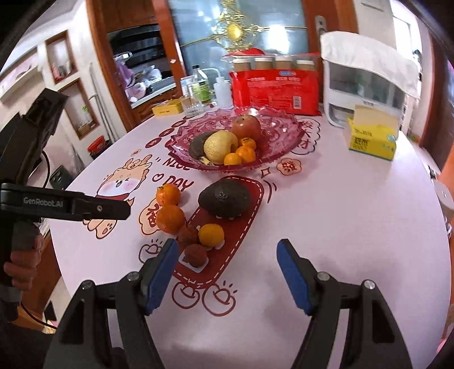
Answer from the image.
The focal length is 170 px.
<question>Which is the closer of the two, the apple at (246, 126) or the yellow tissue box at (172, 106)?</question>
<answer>the apple</answer>
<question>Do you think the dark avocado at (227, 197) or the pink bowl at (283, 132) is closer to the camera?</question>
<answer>the dark avocado</answer>
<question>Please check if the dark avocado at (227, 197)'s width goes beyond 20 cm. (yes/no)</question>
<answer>no</answer>
